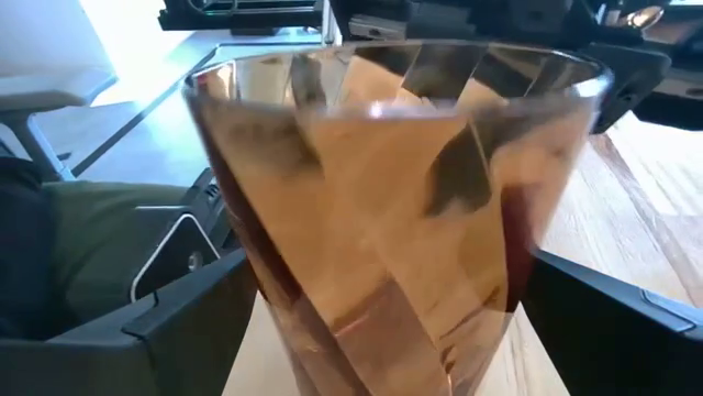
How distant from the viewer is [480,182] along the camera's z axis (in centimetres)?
5.8

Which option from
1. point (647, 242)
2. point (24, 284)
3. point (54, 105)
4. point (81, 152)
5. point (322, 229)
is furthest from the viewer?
point (81, 152)

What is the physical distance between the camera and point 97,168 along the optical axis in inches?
60.35

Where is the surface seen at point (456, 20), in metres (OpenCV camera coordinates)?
(0.041, -0.073, 0.144)

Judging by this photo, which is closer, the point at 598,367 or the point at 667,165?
the point at 598,367

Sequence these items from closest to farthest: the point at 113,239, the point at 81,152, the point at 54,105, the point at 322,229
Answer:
1. the point at 322,229
2. the point at 113,239
3. the point at 54,105
4. the point at 81,152

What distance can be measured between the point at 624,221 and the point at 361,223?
191mm

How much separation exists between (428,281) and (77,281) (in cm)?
53.8

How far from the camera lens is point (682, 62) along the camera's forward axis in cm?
13.7

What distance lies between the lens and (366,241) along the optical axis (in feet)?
0.207

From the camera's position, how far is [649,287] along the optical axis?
0.158 metres

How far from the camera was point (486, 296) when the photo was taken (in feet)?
0.252

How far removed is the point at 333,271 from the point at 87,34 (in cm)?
278.1

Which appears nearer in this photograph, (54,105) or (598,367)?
(598,367)

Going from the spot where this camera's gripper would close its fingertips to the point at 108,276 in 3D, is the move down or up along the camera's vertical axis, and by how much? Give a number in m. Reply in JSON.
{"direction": "down", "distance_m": 0.082}

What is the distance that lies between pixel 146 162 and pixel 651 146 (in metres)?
1.721

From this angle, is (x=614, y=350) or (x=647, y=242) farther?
(x=647, y=242)

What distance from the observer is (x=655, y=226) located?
7.28 inches

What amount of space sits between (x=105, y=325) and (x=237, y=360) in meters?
0.097

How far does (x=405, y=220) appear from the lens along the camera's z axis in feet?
0.200

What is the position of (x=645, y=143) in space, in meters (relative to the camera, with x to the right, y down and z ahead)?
(0.196, -0.037, 0.239)

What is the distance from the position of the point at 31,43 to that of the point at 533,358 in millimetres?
2712

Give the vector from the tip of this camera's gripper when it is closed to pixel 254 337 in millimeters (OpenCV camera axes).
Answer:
(-55, 41, 44)

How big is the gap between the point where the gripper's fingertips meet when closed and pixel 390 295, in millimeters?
39

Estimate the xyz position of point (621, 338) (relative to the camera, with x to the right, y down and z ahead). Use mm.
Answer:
(52, 27, 68)

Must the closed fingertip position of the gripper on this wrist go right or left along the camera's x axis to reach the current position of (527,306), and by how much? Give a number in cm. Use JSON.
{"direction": "right", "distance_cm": 3.7}

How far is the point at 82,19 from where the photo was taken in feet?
6.781
